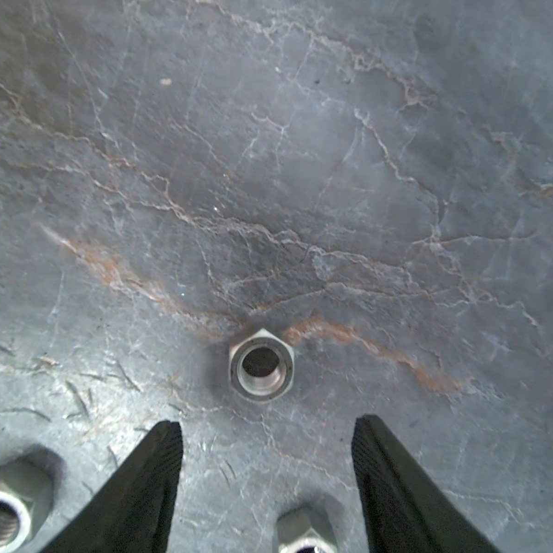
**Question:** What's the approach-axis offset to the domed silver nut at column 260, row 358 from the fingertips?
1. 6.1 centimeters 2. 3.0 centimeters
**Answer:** 2

